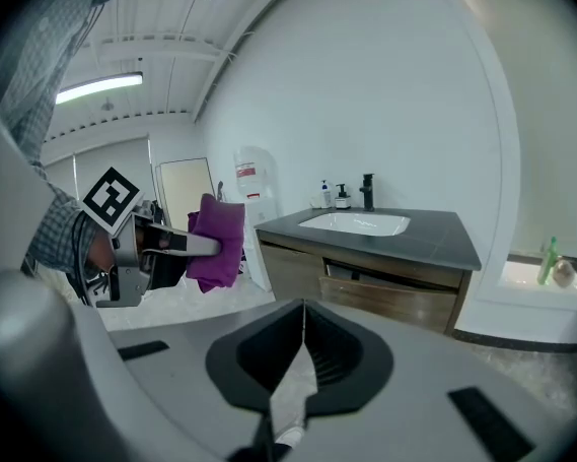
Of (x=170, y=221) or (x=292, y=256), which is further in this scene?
(x=170, y=221)

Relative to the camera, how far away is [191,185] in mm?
2706

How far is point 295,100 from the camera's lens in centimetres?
88.4

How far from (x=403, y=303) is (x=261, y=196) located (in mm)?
1313

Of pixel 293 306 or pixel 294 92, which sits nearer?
pixel 293 306

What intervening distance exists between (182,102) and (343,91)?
346.1 centimetres

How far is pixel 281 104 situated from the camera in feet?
3.25

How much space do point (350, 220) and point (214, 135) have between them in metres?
2.61

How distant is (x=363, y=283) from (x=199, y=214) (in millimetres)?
421

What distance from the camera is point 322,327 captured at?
0.270 feet

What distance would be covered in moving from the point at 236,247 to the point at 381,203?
76.3 centimetres

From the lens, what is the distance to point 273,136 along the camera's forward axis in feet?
3.85

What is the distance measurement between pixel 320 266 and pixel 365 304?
0.627 feet

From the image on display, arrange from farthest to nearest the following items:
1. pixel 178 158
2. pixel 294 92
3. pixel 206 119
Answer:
pixel 178 158
pixel 206 119
pixel 294 92

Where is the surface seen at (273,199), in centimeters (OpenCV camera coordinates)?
(-14.5, -29.4, 141.5)

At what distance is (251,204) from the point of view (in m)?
1.32

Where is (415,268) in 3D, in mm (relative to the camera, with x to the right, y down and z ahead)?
(295, 92, 287)

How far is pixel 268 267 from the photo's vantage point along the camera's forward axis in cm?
81.1

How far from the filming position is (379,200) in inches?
28.12

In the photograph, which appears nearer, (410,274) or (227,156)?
(410,274)

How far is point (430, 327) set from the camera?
0.27 metres

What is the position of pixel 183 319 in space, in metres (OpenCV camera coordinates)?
(-1.052, 0.871, 1.258)

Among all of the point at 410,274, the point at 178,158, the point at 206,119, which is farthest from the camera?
the point at 178,158
